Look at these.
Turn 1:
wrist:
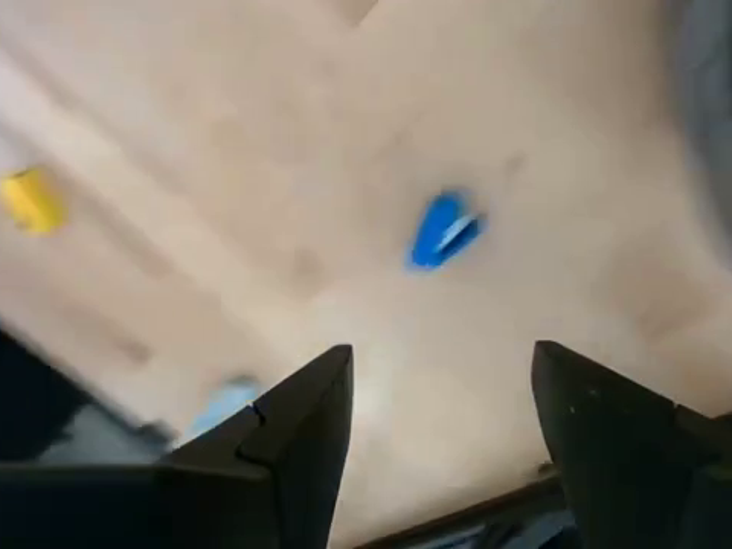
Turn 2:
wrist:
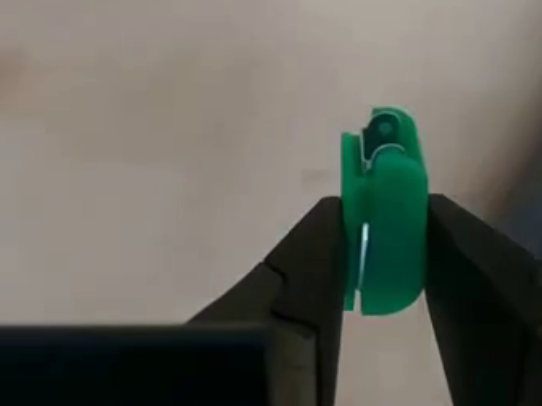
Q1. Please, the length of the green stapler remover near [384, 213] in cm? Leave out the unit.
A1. 4.0

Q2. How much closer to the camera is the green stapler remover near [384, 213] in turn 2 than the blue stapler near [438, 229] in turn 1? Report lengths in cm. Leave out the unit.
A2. 14.9

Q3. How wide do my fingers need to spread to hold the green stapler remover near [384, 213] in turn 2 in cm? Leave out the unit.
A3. 1.5

